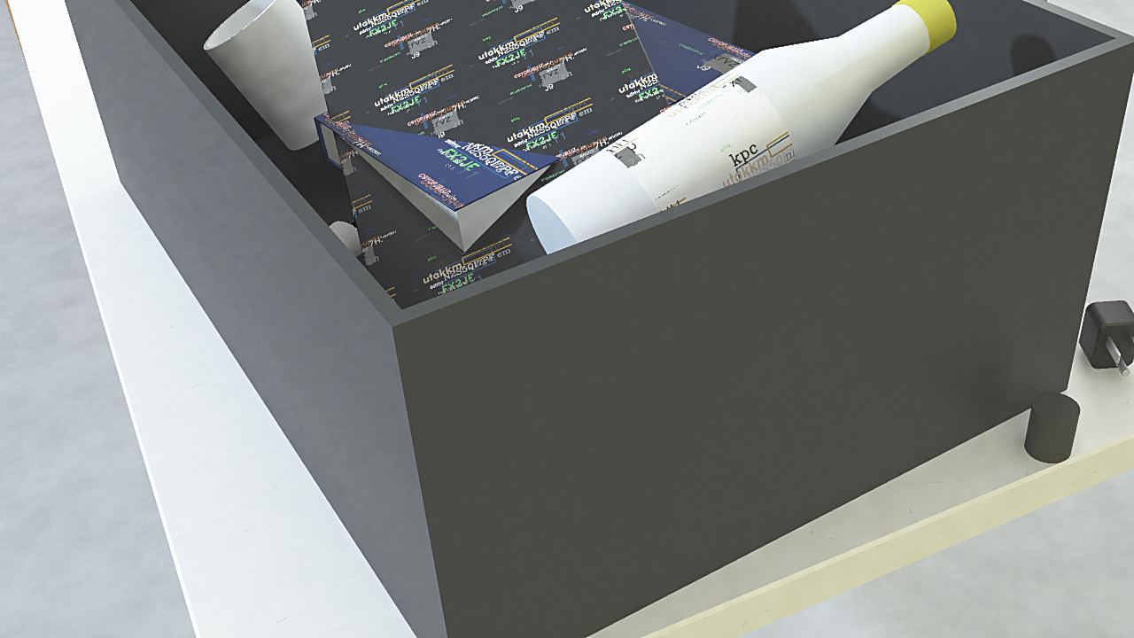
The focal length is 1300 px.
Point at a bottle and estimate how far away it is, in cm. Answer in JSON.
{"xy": [738, 125], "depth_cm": 60.1}
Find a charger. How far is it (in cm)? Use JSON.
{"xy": [1108, 335], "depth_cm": 75.8}
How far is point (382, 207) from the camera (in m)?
0.70
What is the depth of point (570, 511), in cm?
58.3
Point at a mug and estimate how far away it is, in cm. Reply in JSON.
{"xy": [273, 66], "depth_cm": 90.7}
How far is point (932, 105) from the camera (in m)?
0.76
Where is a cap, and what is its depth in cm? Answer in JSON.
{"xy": [1052, 427], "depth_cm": 69.8}
